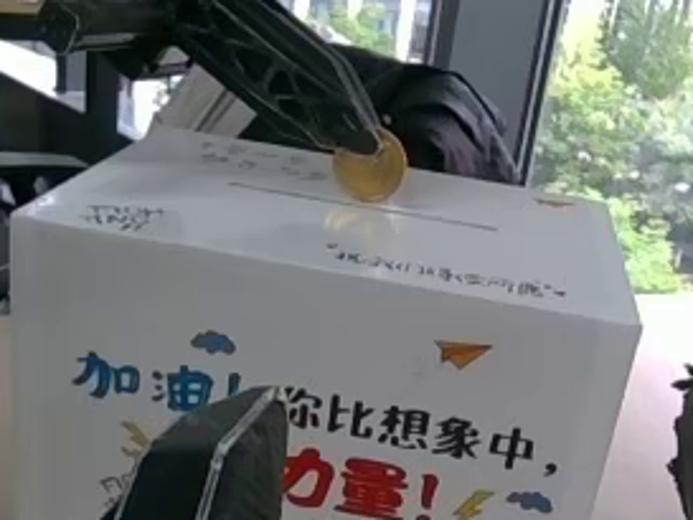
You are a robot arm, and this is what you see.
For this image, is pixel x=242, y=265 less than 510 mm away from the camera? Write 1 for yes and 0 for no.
1
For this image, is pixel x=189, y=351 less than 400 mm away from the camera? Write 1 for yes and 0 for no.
1
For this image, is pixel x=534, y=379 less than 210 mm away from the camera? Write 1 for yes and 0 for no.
0
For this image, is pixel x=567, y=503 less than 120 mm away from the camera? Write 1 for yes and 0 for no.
0
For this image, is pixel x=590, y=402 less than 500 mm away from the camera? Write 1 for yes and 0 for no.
1
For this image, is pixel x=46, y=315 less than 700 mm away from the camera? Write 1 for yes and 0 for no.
1
